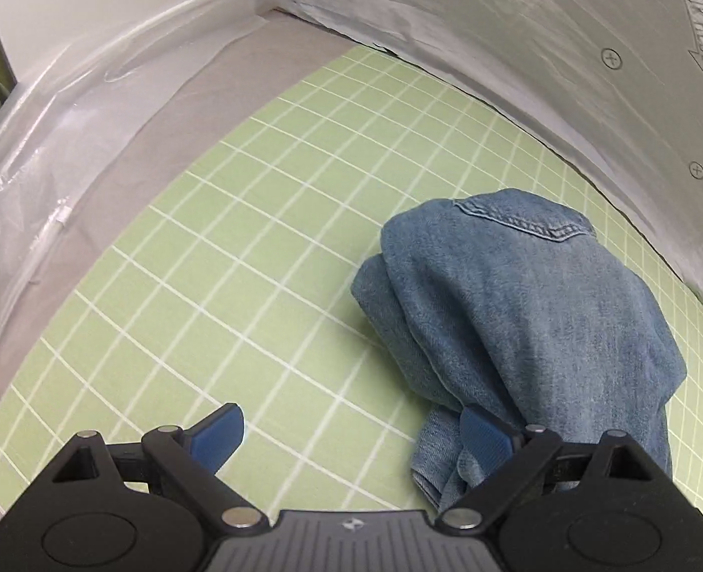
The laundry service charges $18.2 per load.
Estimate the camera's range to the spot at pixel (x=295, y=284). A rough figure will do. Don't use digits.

twenty-seven centimetres

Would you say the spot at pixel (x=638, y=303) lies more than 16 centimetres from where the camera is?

yes

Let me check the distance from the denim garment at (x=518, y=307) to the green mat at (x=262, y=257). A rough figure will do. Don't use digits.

eighteen centimetres

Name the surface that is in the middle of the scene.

A green surface with white grid lines

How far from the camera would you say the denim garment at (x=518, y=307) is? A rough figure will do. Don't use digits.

nineteen centimetres

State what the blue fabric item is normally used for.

It is normally worn as clothing.

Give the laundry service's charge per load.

$18.2

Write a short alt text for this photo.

A crumpled blue denim garment lies on a green surface with a white grid, in front of a robotic gripper.

